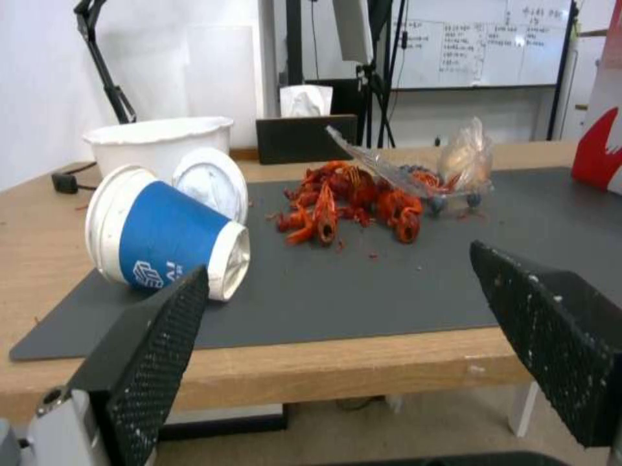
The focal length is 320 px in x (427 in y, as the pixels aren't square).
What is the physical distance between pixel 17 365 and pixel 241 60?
2.044 feet

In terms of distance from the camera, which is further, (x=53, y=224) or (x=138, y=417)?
(x=53, y=224)

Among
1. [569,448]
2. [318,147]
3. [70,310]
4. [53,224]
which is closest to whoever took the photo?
[70,310]

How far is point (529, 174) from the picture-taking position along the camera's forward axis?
0.60 m

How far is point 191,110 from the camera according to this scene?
2.527ft

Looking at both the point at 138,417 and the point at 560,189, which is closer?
the point at 138,417

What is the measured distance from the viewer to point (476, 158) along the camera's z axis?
0.50 metres

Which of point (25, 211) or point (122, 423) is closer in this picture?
point (122, 423)

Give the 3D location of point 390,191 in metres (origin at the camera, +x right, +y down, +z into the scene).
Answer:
(0.109, -0.045, 0.428)

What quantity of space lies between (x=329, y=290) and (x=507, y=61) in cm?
289.8

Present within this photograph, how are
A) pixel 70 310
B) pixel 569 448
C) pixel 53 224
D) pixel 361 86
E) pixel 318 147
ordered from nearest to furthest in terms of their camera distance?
1. pixel 70 310
2. pixel 53 224
3. pixel 318 147
4. pixel 569 448
5. pixel 361 86

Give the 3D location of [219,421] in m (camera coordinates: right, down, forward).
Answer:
(-0.318, 0.490, 1.104)

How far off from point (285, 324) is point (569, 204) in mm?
471

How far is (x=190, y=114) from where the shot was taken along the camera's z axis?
0.77 metres

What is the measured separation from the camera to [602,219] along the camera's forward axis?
42.2 cm

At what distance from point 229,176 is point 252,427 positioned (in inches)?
37.56

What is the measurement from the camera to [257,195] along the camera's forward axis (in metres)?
0.54

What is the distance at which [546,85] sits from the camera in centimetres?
259.3

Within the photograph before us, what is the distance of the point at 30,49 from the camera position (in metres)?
0.72

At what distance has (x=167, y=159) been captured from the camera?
0.44 m

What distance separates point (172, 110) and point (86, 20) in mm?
207

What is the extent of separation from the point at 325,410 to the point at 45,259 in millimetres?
1003

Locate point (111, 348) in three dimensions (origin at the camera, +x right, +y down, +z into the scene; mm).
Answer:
(-49, 21, 77)
